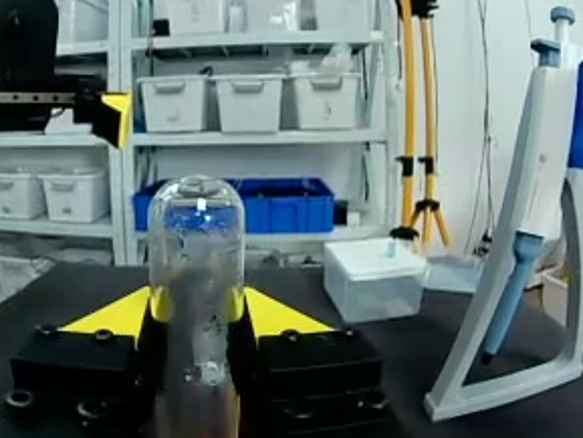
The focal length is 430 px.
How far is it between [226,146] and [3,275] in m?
1.397

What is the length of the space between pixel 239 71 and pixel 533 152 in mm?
2054

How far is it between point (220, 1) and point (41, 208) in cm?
132.9

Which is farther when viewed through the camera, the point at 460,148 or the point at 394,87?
the point at 460,148

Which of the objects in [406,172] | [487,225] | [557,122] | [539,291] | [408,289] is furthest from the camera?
[487,225]

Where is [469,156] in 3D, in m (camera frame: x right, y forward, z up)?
(1.090, 2.410, 0.328)

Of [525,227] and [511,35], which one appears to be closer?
[525,227]

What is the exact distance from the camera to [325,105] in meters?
1.697

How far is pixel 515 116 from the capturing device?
7.910ft

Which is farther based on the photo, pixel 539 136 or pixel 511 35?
pixel 511 35

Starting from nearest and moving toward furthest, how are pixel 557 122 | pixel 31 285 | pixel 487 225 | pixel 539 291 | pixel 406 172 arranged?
pixel 557 122
pixel 31 285
pixel 406 172
pixel 539 291
pixel 487 225

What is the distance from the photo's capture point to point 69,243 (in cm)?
212.0

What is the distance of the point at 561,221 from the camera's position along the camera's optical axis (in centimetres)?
249.0

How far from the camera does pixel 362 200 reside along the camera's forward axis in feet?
7.606

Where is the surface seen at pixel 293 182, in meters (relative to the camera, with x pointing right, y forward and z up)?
(0.011, 2.263, 0.192)

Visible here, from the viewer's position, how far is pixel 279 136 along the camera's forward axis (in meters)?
1.710

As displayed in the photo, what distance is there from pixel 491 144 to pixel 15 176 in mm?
2666

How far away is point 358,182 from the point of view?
2.387 metres

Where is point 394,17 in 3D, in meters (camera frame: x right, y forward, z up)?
(0.496, 1.715, 0.865)

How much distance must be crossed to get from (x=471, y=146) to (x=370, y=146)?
702 millimetres

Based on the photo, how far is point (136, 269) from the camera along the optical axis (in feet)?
2.178

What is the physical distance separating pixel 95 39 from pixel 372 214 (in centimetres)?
157.7

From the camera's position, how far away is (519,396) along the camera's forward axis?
31.3 centimetres
